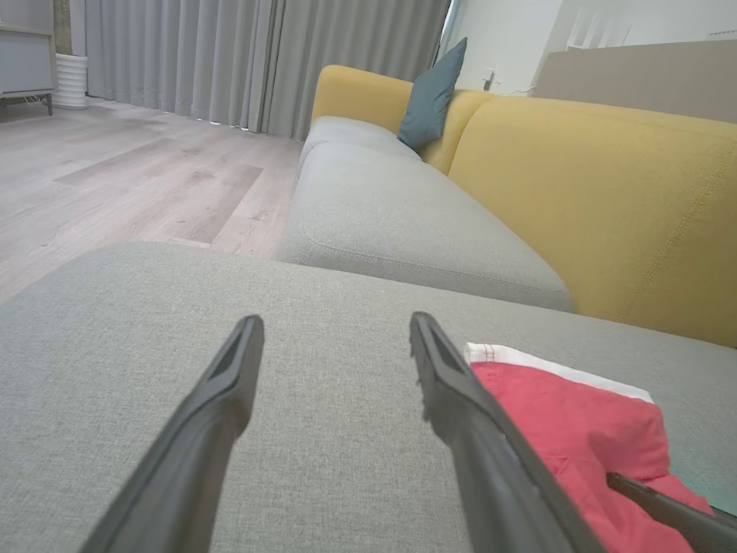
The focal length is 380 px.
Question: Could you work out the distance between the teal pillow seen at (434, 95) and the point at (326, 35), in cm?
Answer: 202.2 centimeters

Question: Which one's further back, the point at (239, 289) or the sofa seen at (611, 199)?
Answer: the sofa seen at (611, 199)

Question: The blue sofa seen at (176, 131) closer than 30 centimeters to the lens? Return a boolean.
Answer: This image doesn't seem to have a blue sofa in it.

